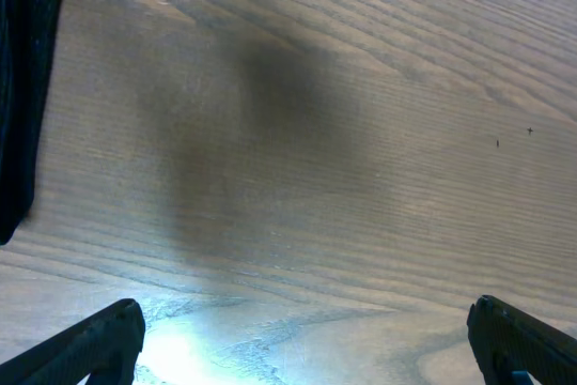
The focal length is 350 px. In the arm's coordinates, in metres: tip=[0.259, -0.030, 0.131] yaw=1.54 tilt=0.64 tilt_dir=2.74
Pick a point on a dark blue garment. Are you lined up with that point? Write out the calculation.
Dark blue garment: pixel (9, 26)
Where the gripper would land, going straight down: (248, 271)
Error right in the image ≈ -0.139 m
Error up in the image ≈ 0.135 m
Image right, in the arm's axes = (cos(yaw), sin(yaw)) = (cos(1.54), sin(1.54)) = (0.031, 1.000)
Image up, in the arm's axes = (-sin(yaw), cos(yaw)) = (-1.000, 0.031)
Move = error right × image right + error up × image up = -0.139 × (0.031, 1.000) + 0.135 × (-1.000, 0.031) = (-0.139, -0.135) m
Target = tip + move = (0.259, -0.030) + (-0.139, -0.135) = (0.120, -0.165) m
Length of the move = √((-0.139)² + (-0.135)²) = 0.194 m
Lined up (within 0.02 m)? 0.194 ≥ 0.02, so no
